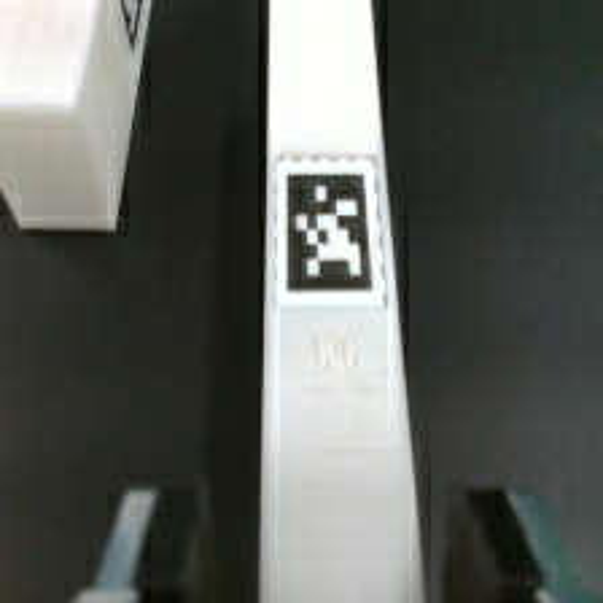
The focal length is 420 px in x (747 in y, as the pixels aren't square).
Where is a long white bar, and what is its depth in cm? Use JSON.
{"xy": [329, 405], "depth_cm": 8.8}
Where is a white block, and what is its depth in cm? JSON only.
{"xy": [68, 122], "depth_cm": 11.3}
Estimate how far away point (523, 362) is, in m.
0.127
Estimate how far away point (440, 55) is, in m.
0.166
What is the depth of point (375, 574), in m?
0.078
